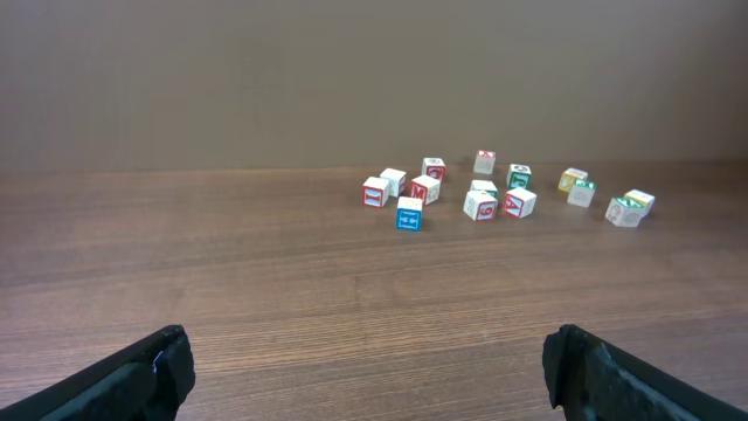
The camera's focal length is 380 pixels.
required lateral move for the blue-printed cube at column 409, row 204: right
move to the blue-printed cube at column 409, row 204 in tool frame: right 43 mm; down 126 mm; forward 354 mm
